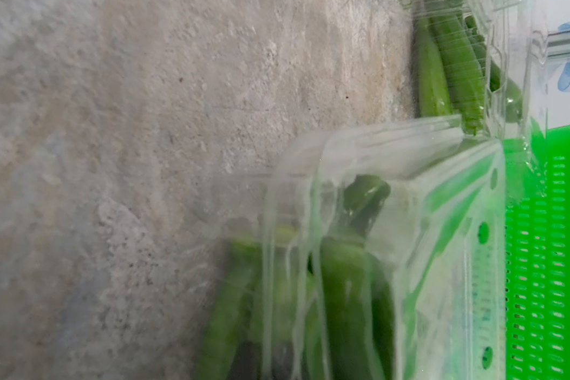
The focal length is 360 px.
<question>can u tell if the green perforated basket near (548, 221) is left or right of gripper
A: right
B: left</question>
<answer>A: right</answer>
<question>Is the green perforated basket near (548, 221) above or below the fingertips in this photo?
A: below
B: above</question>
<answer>B: above</answer>
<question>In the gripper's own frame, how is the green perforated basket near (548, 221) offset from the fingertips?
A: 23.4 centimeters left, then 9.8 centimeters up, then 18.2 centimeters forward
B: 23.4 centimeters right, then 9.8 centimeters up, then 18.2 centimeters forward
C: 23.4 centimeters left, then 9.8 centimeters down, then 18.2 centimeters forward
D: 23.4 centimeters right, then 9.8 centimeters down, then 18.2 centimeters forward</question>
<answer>D: 23.4 centimeters right, then 9.8 centimeters down, then 18.2 centimeters forward</answer>
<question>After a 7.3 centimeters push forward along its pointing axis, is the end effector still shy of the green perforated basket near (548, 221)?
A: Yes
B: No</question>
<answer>A: Yes</answer>
